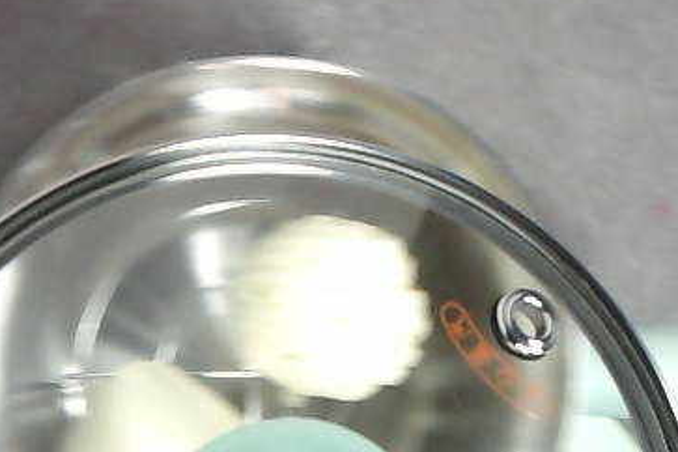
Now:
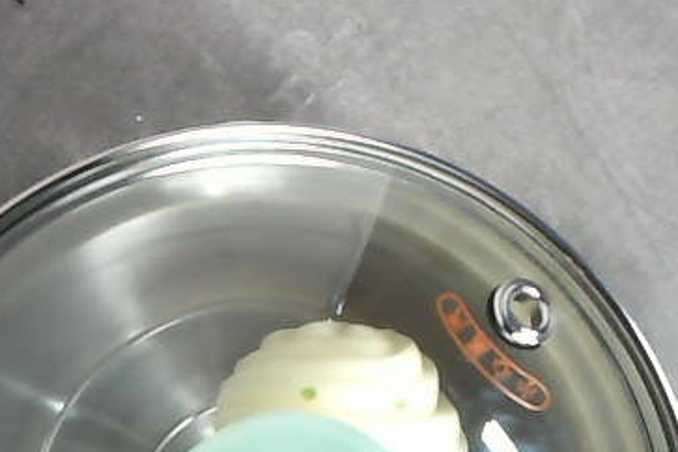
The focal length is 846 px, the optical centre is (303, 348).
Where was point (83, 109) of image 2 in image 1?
[138, 48]
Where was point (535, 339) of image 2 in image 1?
moved
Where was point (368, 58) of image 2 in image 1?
[382, 33]
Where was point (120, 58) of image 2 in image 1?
[173, 9]
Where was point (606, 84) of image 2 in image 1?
[577, 77]
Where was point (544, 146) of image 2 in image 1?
[521, 123]
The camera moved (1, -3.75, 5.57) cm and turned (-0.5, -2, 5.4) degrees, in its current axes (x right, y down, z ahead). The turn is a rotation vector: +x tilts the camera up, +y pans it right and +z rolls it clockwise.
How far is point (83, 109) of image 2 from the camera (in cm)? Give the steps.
In image 1: (138, 48)
Lens distortion: small
Corrected for the turn = (138, 48) rotated by (0.5, 2, -5.4) degrees = (140, 57)
Disparity in x = 140 − 83 = 57 px
Pixels from centre = 140 − 303 = -163 px
Depth = (focal length × move right − pixels from centre × move ahead) ÷ disparity = (846 × 1 − (-163) × 5.57) ÷ 57 = (846 − (-907.91)) ÷ 57 = 1753.91 ÷ 57 = 30.8 cm
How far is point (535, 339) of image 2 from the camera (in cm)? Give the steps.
In image 1: it moved, so can't triangulate
Depth by eye ≈ 16.5 cm
